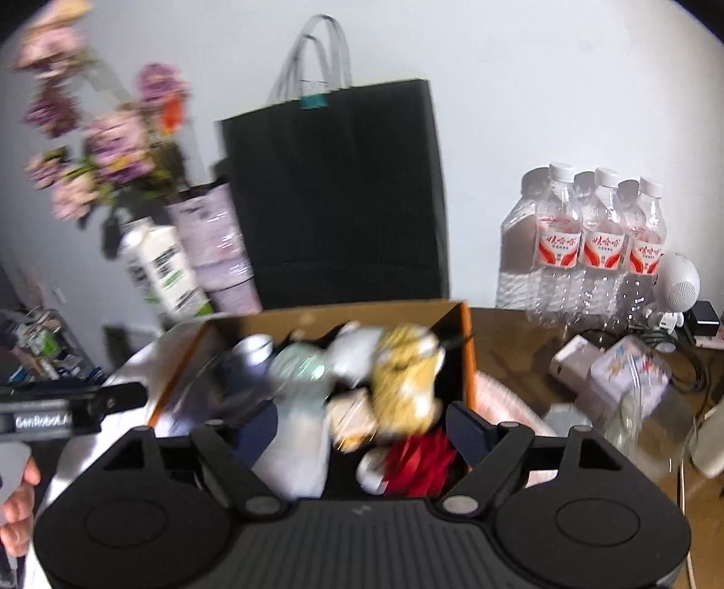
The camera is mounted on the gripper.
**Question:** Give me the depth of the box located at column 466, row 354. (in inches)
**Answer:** 11.1 inches

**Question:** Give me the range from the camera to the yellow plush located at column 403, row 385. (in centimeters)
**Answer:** 27.8 centimeters

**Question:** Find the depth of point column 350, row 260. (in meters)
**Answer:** 0.393 meters

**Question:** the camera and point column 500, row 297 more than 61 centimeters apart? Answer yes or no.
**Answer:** no

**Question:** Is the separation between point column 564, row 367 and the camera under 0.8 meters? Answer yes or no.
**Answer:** yes

